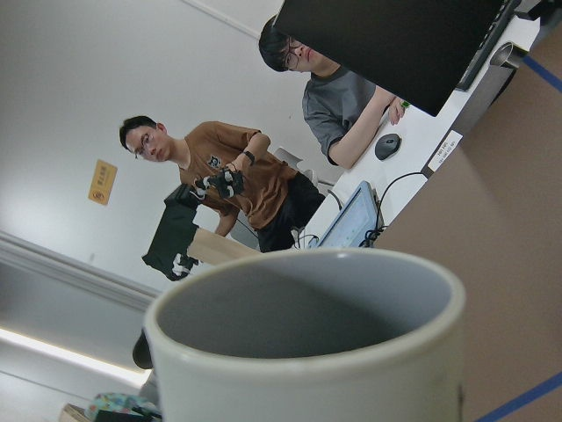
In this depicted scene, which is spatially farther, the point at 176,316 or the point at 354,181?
the point at 354,181

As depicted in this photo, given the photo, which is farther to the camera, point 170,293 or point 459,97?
point 459,97

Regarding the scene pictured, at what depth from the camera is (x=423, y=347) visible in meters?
0.083

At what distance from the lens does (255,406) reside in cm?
8.0

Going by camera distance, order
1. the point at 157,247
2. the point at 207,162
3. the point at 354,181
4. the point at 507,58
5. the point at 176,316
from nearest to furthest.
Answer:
the point at 176,316, the point at 507,58, the point at 354,181, the point at 157,247, the point at 207,162

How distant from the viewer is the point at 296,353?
0.154m

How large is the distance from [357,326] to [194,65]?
2.597 meters

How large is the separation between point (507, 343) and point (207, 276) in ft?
1.307

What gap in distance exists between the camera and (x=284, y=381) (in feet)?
0.252

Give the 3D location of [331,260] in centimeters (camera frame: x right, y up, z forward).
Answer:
(1.8, -1.8, 14.6)

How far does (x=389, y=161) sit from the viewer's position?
1151mm

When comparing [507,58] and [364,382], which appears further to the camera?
[507,58]

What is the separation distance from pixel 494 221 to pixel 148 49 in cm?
243.4

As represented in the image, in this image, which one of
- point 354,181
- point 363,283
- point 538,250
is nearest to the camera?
point 363,283

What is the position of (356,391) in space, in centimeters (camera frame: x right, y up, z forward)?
(1.4, -3.5, 7.8)

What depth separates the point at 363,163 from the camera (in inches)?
53.09

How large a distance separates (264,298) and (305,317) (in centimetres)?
1.7

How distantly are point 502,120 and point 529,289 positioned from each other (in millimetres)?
270

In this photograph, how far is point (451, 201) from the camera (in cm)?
61.2

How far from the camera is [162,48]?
2455 millimetres

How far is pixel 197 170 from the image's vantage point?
2008 millimetres

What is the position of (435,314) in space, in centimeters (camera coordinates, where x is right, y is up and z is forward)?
(4.6, -3.1, 12.1)

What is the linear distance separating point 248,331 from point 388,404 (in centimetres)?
7.5
